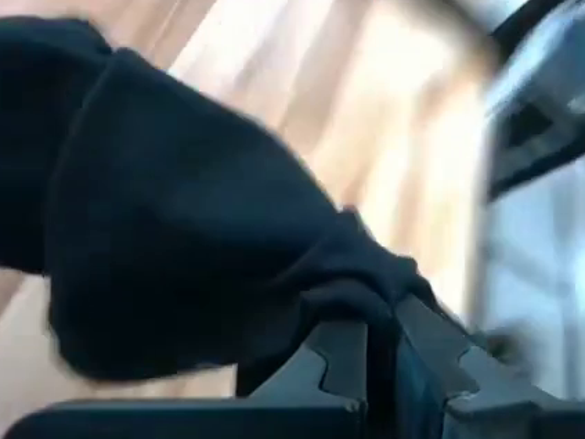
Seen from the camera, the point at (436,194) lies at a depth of 0.408 meters.
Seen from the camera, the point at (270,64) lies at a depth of 0.365 meters.
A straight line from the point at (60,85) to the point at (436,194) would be 0.339 meters long.
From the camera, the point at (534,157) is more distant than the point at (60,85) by 0.575 meters.
